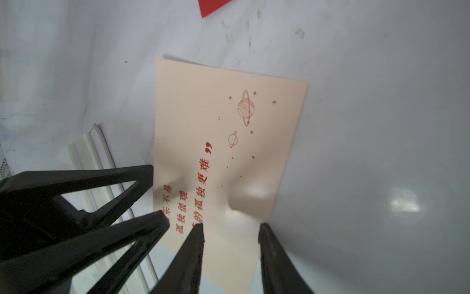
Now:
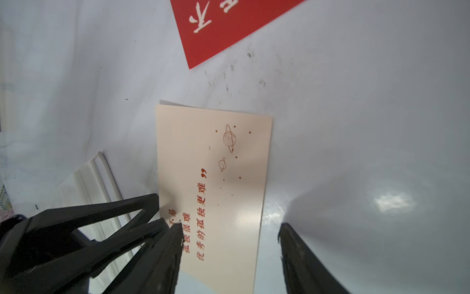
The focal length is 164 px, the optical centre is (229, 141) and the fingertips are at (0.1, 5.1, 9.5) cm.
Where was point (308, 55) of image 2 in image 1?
out of view
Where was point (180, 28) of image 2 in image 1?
out of view
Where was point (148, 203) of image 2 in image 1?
[142, 175]
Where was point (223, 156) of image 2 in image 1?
[235, 130]
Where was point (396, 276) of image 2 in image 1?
out of view
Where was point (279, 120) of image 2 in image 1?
[316, 86]
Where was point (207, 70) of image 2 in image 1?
[225, 19]
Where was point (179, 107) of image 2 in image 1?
[186, 64]
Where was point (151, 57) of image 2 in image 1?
[156, 4]
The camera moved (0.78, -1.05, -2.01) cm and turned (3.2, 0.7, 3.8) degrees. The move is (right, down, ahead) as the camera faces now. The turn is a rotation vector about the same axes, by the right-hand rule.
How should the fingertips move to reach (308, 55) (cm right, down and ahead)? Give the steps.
Match in image 1: out of view, so can't triangulate
Estimated depth ≈ 8.3 cm
Right of the camera ≈ 4.0 cm
Down from the camera ≈ -4.0 cm
From the fingertips = (right, down, depth) - fingertips = (4.0, -4.0, 8.3) - (0.1, 5.1, 9.5) = (3.9, -9.1, -1.2) cm
Would the fingertips close on that exact spot? no
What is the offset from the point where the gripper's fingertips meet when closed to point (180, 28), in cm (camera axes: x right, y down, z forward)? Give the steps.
Match in image 1: out of view, so can't triangulate
Estimated depth ≈ 11.4 cm
Right of the camera ≈ -3.4 cm
Down from the camera ≈ -7.3 cm
From the fingertips = (right, down, depth) - fingertips = (-3.4, -7.3, 11.4) - (0.1, 5.1, 9.5) = (-3.5, -12.4, 1.9) cm
Would the fingertips close on that exact spot? no
